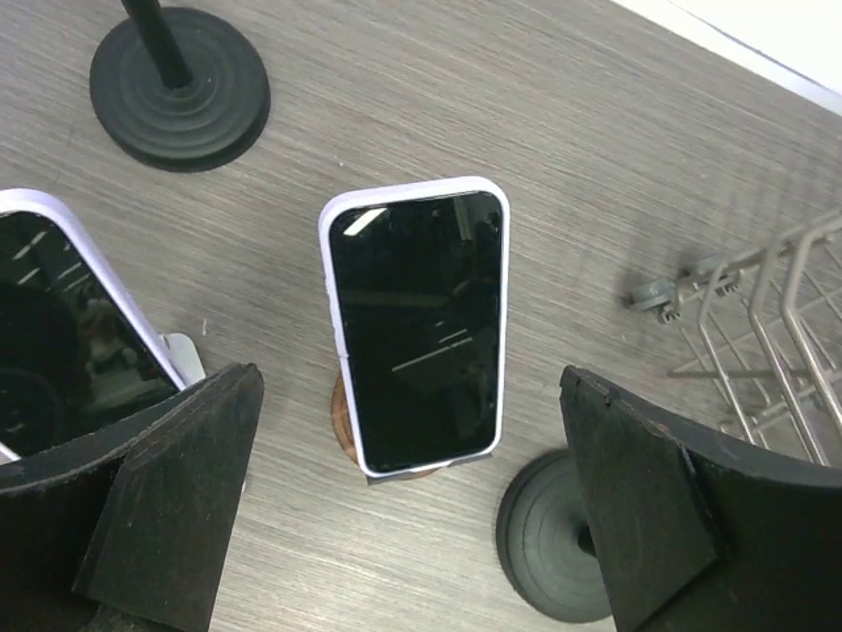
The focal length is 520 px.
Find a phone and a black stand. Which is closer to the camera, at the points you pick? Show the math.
Phone: pixel (413, 253), depth: about 20.5 cm
Black stand: pixel (179, 82), depth: about 32.5 cm
Depths: 20.5 < 32.5
Answer: phone
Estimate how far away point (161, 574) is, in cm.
9.4
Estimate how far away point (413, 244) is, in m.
0.202
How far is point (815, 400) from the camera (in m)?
0.399
